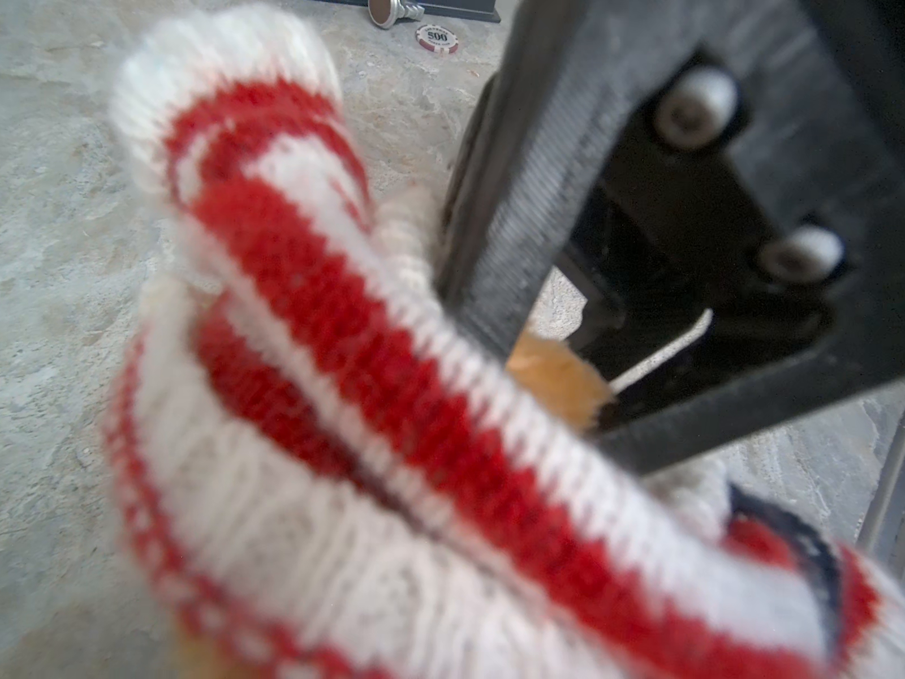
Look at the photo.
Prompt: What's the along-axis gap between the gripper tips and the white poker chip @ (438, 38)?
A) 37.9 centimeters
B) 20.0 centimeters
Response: A

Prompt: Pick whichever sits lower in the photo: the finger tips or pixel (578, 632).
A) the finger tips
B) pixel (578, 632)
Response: B

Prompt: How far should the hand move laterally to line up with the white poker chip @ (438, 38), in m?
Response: right by 0.014 meters

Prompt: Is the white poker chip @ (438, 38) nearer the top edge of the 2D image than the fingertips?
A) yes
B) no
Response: A

